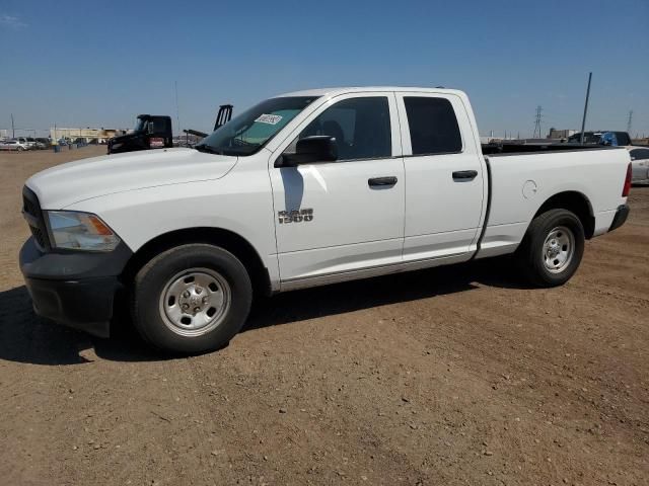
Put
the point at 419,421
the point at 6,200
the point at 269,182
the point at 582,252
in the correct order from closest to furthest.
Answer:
the point at 419,421 → the point at 269,182 → the point at 582,252 → the point at 6,200

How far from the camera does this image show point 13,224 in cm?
920

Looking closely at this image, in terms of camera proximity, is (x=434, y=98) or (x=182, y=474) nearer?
(x=182, y=474)

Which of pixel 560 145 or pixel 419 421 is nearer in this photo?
pixel 419 421

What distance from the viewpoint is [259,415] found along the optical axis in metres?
3.08

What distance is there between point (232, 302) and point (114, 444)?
52.9 inches

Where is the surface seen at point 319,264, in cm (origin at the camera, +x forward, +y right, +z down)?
(420, -4, 18)

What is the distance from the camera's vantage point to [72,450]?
9.02 ft

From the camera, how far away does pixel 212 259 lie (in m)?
3.73

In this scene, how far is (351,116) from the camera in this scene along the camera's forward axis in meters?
4.39

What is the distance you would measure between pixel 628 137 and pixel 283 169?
1083 inches

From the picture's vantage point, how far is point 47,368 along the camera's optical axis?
366 cm

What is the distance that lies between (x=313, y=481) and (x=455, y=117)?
3.56m

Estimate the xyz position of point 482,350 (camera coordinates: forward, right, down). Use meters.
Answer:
(3.98, 1.20, 0.82)

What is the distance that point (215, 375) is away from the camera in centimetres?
358

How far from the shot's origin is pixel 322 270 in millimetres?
4238

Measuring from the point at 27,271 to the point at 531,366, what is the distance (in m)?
3.56

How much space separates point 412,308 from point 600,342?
159cm

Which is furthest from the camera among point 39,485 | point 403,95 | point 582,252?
point 582,252

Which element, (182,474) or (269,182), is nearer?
(182,474)

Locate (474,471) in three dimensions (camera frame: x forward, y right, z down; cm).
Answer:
(258, 74, 113)

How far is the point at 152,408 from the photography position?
3148 mm

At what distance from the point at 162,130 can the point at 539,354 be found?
16873 mm
